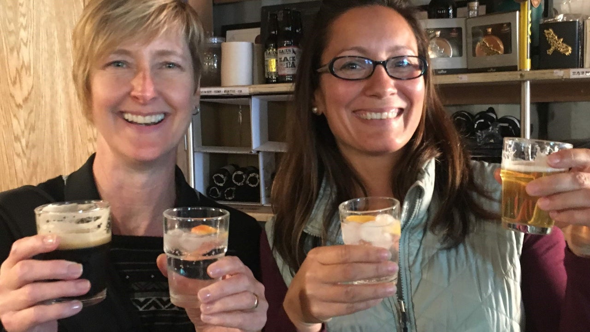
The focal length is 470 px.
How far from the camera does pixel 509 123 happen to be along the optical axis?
9.04ft

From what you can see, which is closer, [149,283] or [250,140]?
[149,283]

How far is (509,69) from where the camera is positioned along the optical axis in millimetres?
2475

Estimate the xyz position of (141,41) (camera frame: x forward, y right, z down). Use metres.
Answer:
(1.40, -0.46, -0.37)

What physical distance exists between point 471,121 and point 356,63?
170 cm

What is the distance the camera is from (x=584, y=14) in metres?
2.54

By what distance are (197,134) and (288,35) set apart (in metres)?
1.00

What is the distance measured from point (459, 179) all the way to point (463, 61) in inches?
54.9

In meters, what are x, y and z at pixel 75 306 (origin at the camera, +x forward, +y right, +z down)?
(1.04, -0.49, 0.31)

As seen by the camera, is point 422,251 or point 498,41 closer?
point 422,251

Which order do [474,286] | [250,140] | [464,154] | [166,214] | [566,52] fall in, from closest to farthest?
1. [166,214]
2. [474,286]
3. [464,154]
4. [566,52]
5. [250,140]

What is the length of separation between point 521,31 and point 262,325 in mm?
2116

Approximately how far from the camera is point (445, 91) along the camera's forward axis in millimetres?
3035

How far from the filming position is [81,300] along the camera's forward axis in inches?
42.9

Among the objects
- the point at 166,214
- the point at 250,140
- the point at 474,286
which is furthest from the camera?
the point at 250,140

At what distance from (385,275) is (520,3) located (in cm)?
205

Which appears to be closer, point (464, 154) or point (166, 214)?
point (166, 214)

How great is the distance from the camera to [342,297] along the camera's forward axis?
41.8 inches

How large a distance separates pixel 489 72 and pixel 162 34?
70.6 inches

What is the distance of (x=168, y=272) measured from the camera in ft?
3.62

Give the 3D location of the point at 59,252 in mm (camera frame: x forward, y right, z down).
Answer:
(1051, -526, 194)

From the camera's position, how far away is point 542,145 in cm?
111

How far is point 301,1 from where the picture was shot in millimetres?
3336
